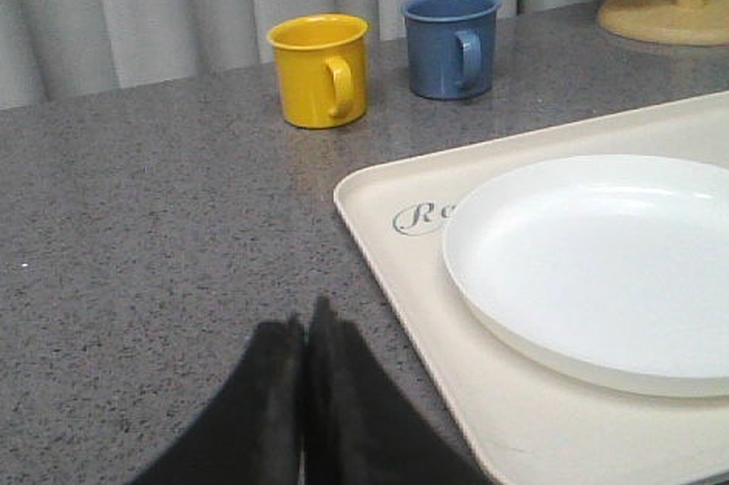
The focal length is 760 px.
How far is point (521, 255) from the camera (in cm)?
40.8
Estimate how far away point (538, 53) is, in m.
0.689
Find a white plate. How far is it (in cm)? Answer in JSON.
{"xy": [643, 275], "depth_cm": 38.1}
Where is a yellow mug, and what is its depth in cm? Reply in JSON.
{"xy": [320, 56], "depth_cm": 55.6}
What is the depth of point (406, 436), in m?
0.085
